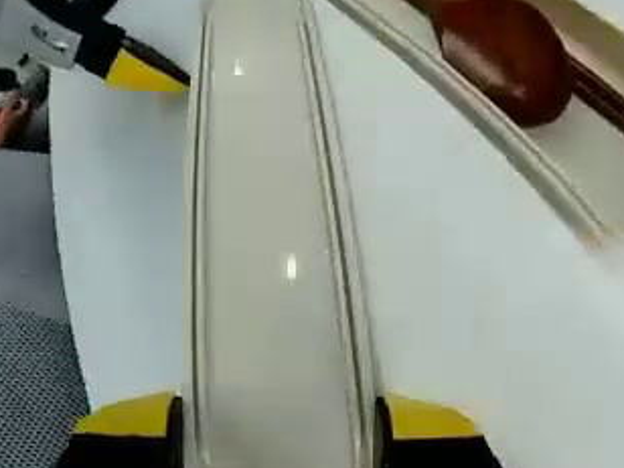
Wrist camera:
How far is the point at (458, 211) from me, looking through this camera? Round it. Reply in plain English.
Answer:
The point at (458, 211) has a depth from the camera of 13 centimeters.
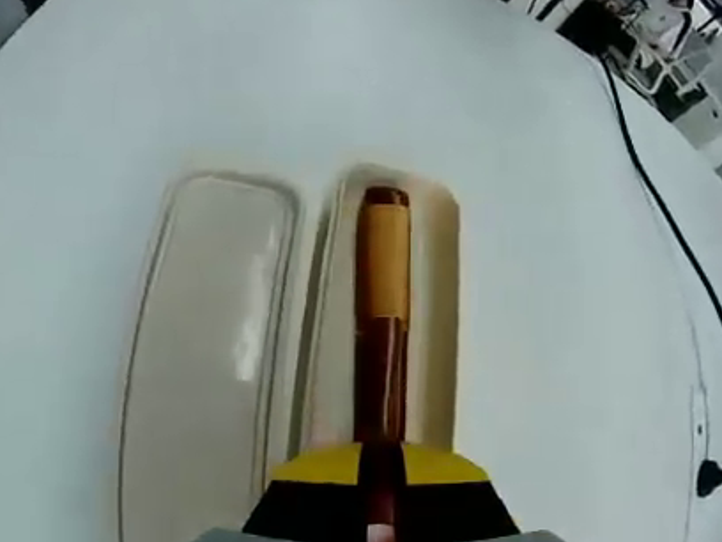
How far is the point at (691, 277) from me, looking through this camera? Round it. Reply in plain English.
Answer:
The point at (691, 277) has a depth from the camera of 28 centimeters.
